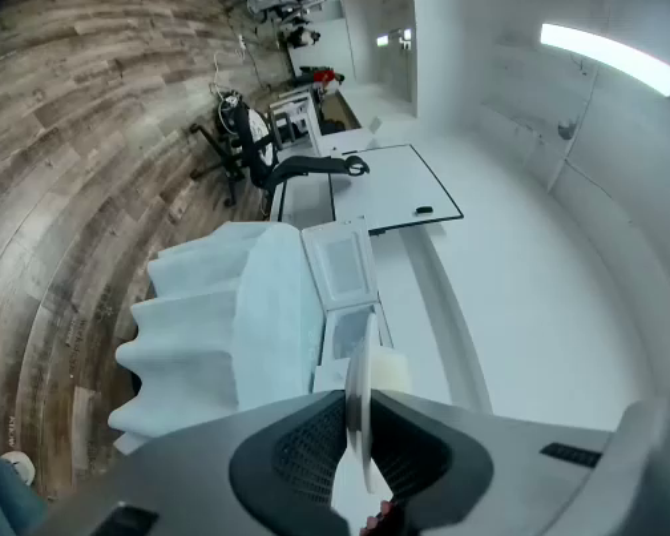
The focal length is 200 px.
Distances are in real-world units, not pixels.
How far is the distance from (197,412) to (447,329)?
1.29m

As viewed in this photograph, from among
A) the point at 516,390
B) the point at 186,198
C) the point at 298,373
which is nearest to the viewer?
the point at 298,373

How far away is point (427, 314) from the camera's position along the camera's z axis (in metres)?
1.20

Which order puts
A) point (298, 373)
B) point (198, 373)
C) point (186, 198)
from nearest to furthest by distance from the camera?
point (198, 373)
point (298, 373)
point (186, 198)

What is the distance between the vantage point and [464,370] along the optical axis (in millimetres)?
949

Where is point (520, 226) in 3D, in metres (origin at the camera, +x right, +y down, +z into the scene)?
(1.492, -0.388, 1.253)

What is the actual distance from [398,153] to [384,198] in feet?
2.51

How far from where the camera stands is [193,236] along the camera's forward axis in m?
1.13

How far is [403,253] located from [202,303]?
141.9cm

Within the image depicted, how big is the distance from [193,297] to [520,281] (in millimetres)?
1628

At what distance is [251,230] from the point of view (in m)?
0.52

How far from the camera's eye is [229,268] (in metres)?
0.37

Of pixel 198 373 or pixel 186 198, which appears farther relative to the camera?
pixel 186 198

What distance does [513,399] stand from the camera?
0.66 metres

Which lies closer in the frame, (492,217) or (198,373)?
(198,373)

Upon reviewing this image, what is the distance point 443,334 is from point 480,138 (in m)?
2.77

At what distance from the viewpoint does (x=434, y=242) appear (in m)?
1.33

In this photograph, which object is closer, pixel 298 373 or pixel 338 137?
pixel 298 373

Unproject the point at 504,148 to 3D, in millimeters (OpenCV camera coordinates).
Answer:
(2114, -1637, 1915)

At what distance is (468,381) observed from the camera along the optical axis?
0.91 meters

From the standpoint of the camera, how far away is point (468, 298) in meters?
1.05

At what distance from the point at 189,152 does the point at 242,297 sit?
1426mm

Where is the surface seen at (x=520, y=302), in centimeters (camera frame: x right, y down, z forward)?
(114.9, 18.5, 93.8)
